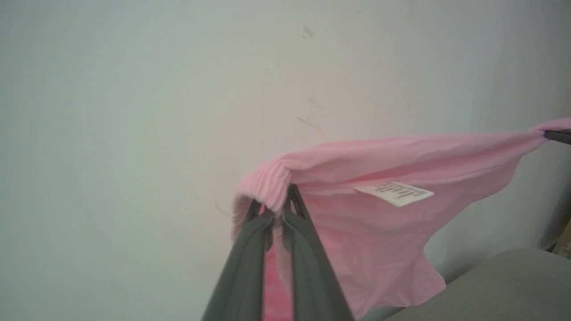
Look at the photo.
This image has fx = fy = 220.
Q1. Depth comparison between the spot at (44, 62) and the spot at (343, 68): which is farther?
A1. The spot at (343, 68).

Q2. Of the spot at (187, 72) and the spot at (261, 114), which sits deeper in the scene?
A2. The spot at (261, 114).

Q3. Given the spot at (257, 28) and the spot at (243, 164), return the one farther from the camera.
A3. The spot at (243, 164).

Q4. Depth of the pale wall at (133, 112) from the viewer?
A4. 20.3 cm.

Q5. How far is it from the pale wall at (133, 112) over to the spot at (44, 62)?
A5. 7.7 cm.

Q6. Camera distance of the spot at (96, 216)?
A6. 21.8 cm.

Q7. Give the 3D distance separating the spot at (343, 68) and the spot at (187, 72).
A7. 16.8 cm.

